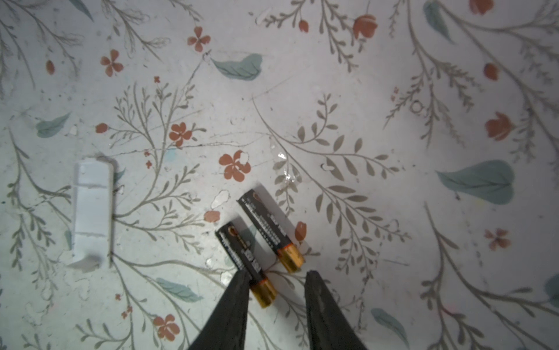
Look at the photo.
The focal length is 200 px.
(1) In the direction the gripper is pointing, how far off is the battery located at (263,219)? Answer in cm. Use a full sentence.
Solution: For the fingertips to be even with the battery located at (263,219), the arm must advance 1.6 centimetres.
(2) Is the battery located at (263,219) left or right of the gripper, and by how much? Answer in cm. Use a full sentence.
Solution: Lining my fingers up with the battery located at (263,219) takes a sideways move of 0.6 centimetres to the left.
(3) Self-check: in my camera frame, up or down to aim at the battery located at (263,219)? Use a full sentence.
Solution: In image space, the end effector points at the battery located at (263,219) after moving up.
